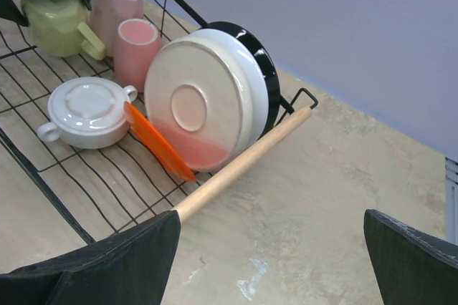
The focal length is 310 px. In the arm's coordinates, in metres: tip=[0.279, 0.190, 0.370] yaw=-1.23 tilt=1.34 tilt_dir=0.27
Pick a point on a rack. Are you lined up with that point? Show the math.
Rack: at (108, 187)
Going straight down, the gripper lands at: (193, 301)
Gap right in the image ≈ -0.144 m
Gap up in the image ≈ 0.143 m
Image right, in the arm's axes = (cos(yaw), sin(yaw)) = (cos(-1.23), sin(-1.23)) = (0.334, -0.942)
Image up, in the arm's axes = (-sin(yaw), cos(yaw)) = (0.942, 0.334)
Move = gap right × image right + gap up × image up = -0.144 × (0.334, -0.942) + 0.143 × (0.942, 0.334) = (0.087, 0.183) m
New position = tip + move = (0.279, 0.190) + (0.087, 0.183) = (0.366, 0.373) m
Distance to move = √(0.087² + 0.183²) = 0.203 m
Lined up (within 0.02 m)? 0.203 ≥ 0.02, so no
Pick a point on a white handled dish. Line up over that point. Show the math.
White handled dish: at (87, 122)
Going straight down, the gripper lands at: (193, 301)
Gap right in the image ≈ -0.184 m
Gap up in the image ≈ 0.212 m
Image right, in the arm's axes = (cos(yaw), sin(yaw)) = (cos(-1.23), sin(-1.23)) = (0.334, -0.942)
Image up, in the arm's axes = (-sin(yaw), cos(yaw)) = (0.942, 0.334)
Move = gap right × image right + gap up × image up = -0.184 × (0.334, -0.942) + 0.212 × (0.942, 0.334) = (0.138, 0.244) m
New position = tip + move = (0.279, 0.190) + (0.138, 0.244) = (0.417, 0.434) m
Distance to move = √(0.138² + 0.244²) = 0.280 m
Lined up before the move (within 0.02 m)? 0.280 ≥ 0.02, so no
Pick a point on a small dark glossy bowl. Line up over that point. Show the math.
Small dark glossy bowl: at (231, 28)
Going straight down, the gripper lands at: (193, 301)
Gap right in the image ≈ -0.012 m (measured in the arm's xy plane; from this camera angle, the point appears right of the landing spot)
Gap up in the image ≈ 0.333 m
Image right, in the arm's axes = (cos(yaw), sin(yaw)) = (cos(-1.23), sin(-1.23)) = (0.334, -0.942)
Image up, in the arm's axes = (-sin(yaw), cos(yaw)) = (0.942, 0.334)
Move = gap right × image right + gap up × image up = -0.012 × (0.334, -0.942) + 0.333 × (0.942, 0.334) = (0.310, 0.123) m
New position = tip + move = (0.279, 0.190) + (0.310, 0.123) = (0.589, 0.313) m
Distance to move = √(0.310² + 0.123²) = 0.334 m
Lined up before the move (within 0.02 m)? 0.334 ≥ 0.02, so no
